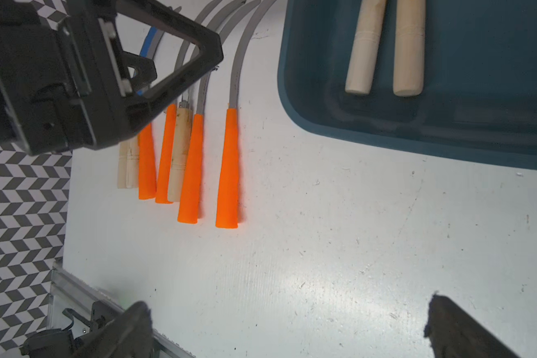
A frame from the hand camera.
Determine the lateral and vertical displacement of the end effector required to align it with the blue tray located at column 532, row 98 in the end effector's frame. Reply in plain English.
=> Move 7.6 inches to the right and 1.2 inches up.
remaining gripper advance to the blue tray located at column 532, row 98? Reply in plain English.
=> Around 5.4 inches to go.
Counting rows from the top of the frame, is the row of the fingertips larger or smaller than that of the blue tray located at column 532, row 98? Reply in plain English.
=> The row number is larger for the fingertips.
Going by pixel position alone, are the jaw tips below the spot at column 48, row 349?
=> No.
